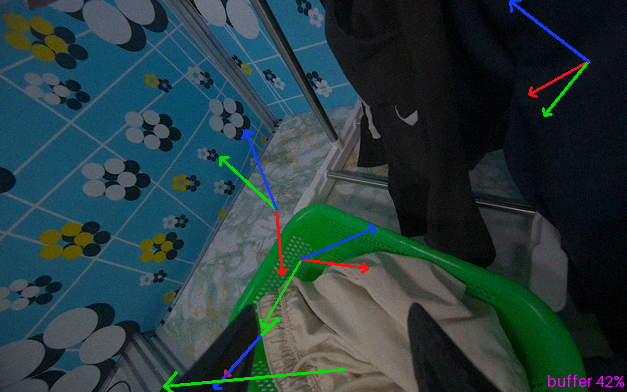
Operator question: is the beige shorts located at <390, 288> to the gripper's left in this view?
No
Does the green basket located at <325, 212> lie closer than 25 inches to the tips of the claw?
Yes
